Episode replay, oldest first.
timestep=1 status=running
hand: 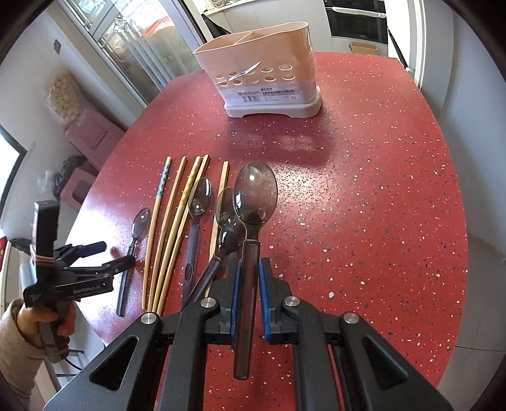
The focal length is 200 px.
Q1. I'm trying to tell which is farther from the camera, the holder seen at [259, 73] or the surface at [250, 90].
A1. the surface at [250, 90]

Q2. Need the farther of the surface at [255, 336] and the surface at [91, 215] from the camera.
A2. the surface at [91, 215]

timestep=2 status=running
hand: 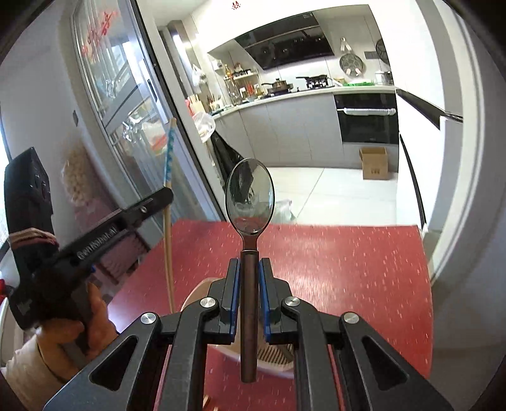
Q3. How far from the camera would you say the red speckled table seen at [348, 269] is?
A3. 31.6 cm

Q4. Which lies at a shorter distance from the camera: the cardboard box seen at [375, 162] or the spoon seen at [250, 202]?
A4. the spoon

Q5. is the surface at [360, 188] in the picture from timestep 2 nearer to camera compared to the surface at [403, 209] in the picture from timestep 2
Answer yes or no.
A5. no

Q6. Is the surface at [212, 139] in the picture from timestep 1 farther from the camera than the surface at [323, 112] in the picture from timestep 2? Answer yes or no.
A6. no

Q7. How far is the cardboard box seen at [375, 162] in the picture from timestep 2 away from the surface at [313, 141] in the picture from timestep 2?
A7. 61.8 cm

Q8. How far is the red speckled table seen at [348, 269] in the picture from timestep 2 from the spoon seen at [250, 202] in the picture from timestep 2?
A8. 28.5 cm

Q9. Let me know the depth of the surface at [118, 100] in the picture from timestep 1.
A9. 83.2 cm

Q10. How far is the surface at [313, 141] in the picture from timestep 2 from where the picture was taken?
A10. 164.4 cm

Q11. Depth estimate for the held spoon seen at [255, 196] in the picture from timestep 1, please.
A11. 12.9 cm

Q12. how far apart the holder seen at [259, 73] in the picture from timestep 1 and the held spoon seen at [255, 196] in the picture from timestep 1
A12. 17.4 cm

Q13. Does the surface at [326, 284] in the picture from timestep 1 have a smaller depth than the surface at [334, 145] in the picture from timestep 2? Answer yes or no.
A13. yes

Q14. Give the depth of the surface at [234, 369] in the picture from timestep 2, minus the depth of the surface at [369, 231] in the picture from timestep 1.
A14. 8.2 cm

